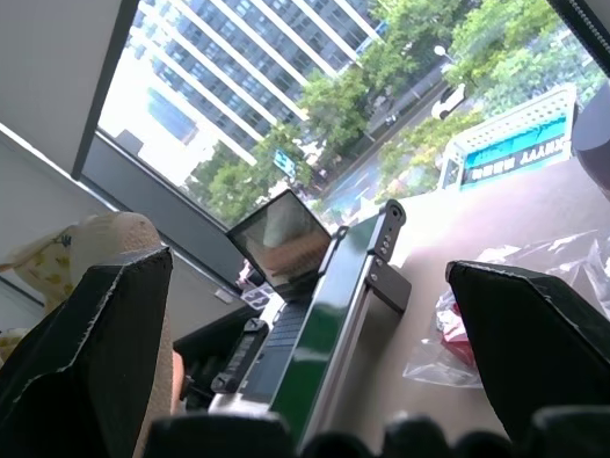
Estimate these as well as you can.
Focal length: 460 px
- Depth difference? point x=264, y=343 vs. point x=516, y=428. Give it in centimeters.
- 74.4 cm.
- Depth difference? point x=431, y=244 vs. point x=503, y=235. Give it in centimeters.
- 10.9 cm.
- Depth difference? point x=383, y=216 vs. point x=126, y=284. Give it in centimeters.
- 46.1 cm.
